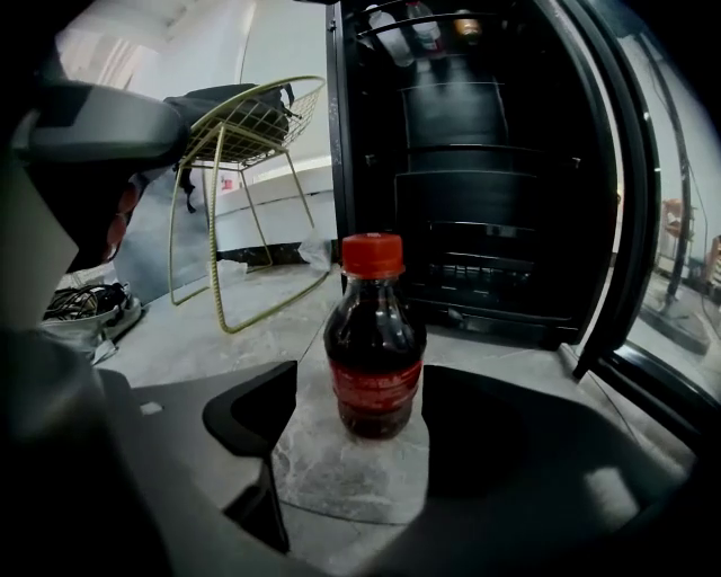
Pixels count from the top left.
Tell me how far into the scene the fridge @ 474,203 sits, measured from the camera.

30.7 cm

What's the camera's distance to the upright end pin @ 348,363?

I can't see the upright end pin here.

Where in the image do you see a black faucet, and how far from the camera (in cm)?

No black faucet in view, so I can't say.

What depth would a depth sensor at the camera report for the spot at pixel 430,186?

32.5 cm

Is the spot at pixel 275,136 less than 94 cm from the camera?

yes

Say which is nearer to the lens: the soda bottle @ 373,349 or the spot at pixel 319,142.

the soda bottle @ 373,349

